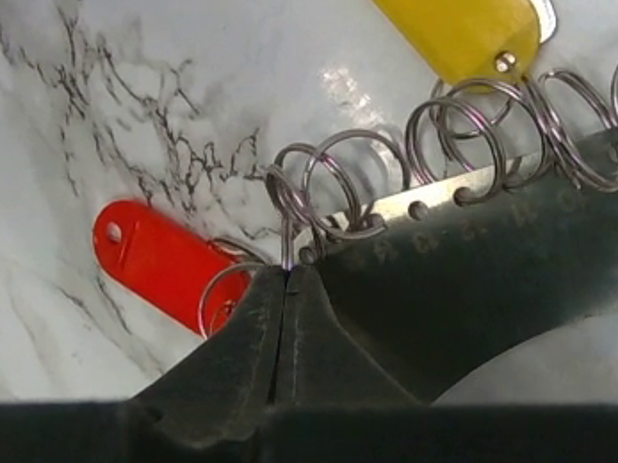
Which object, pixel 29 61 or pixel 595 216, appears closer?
pixel 595 216

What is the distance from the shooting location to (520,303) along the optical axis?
0.460ft

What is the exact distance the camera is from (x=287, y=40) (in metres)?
0.154

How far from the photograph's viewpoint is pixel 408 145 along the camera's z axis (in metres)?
0.145

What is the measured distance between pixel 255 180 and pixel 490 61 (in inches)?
2.43

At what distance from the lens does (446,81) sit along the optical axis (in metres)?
0.137

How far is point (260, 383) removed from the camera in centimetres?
8.7

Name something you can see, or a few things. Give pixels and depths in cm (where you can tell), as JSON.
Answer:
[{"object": "keyring", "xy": [310, 191]}, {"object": "red-tagged key", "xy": [152, 266], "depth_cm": 17.8}]

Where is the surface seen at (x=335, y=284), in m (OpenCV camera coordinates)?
(0.006, 0.012, 0.157)

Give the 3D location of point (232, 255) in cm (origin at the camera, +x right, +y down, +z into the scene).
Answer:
(-1.9, 0.6, 17.1)

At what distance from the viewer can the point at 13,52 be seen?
0.191m

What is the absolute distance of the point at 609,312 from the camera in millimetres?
134

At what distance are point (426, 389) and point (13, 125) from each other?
0.134 meters

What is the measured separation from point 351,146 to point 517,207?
0.038 meters

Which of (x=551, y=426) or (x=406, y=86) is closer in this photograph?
(x=551, y=426)

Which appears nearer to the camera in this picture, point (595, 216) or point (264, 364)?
point (264, 364)

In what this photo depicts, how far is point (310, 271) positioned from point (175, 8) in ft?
0.241

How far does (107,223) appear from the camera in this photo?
184mm
